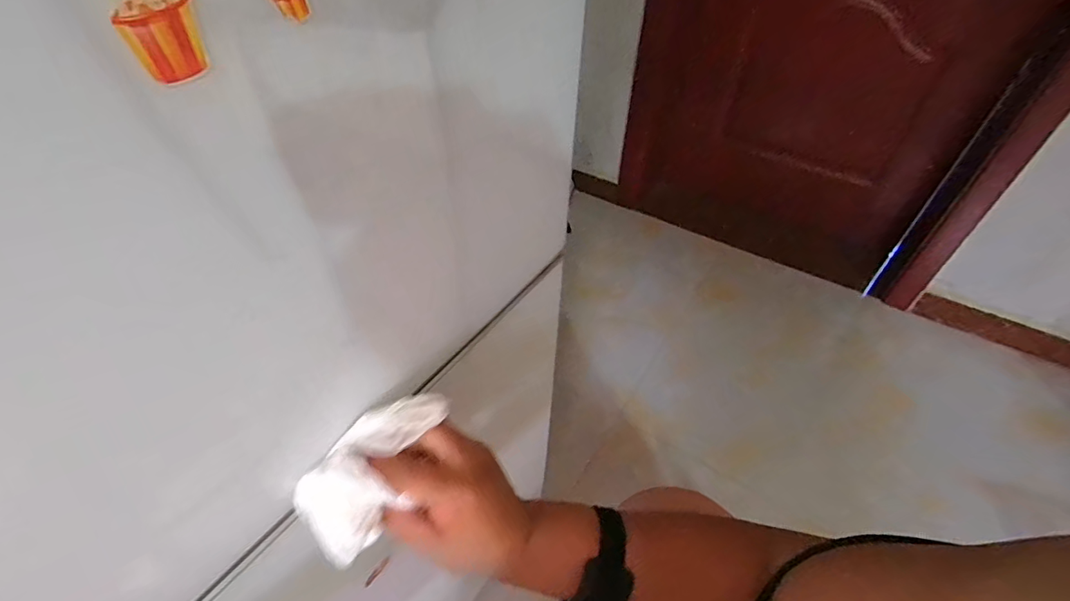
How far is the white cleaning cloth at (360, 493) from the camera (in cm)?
31.5
